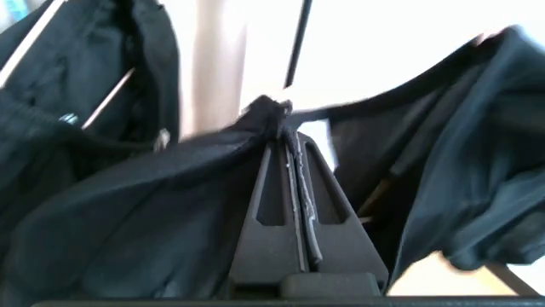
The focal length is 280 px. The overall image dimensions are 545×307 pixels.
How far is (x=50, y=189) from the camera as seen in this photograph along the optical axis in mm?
243

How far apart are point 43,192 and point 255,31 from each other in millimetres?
572

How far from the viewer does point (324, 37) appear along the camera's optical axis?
795 mm

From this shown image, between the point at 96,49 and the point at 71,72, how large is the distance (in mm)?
51

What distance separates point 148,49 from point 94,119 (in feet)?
0.38

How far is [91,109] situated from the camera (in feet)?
1.13

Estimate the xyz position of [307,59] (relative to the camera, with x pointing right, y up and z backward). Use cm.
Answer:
(11.4, 28.4, -83.0)

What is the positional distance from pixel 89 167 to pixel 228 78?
0.51m

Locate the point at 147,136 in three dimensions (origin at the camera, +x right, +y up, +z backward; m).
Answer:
(-0.174, 0.024, -0.391)

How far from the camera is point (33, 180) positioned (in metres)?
0.23

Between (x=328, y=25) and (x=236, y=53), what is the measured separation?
0.28 meters

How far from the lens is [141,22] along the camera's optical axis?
364 millimetres

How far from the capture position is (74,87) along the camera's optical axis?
1.043 ft

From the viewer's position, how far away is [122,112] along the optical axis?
0.38 m

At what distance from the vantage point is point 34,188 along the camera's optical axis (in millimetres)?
232

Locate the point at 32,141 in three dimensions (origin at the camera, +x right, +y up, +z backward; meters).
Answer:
(-0.186, 0.010, -0.214)

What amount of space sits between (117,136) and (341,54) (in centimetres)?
73.1

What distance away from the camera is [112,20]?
35.5 centimetres
